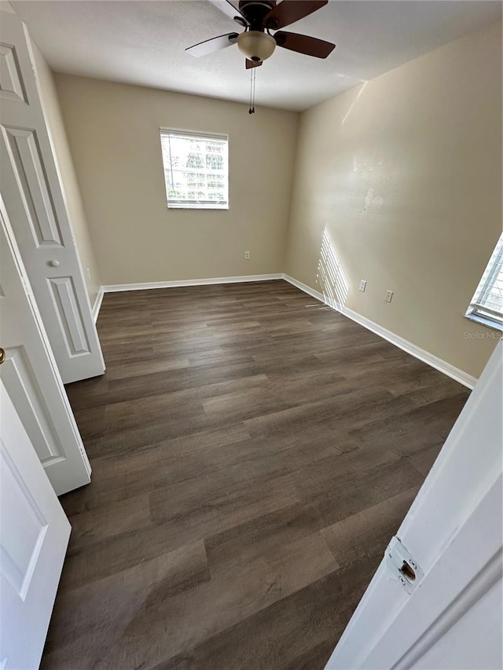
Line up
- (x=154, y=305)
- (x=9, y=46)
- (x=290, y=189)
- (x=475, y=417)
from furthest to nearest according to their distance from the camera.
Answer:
(x=290, y=189), (x=154, y=305), (x=9, y=46), (x=475, y=417)

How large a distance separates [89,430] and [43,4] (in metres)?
2.77

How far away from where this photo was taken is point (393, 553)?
45cm

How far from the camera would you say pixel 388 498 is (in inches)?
56.9

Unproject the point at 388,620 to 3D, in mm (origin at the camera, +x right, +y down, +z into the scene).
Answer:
(237, 492, 481)

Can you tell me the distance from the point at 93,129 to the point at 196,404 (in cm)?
344

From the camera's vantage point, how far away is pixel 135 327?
3057mm

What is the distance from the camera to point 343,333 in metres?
3.15

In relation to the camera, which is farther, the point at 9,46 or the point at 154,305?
the point at 154,305

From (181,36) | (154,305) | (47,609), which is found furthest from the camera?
(154,305)

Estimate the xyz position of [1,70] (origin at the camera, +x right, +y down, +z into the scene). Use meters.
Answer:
(-1.21, -1.28, 1.35)

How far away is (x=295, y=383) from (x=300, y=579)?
1.29m

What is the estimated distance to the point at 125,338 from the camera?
282cm

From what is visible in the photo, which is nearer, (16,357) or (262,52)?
(16,357)

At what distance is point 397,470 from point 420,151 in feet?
8.67

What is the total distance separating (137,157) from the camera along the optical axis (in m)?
3.48

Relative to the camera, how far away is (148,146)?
137 inches

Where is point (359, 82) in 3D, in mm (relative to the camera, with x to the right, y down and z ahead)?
(1118, -2617, 2883)

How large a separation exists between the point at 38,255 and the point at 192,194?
106 inches

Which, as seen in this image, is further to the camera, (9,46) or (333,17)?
(333,17)

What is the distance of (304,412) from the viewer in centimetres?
196

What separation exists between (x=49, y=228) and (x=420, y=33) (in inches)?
115

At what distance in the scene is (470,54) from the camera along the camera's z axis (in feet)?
6.69
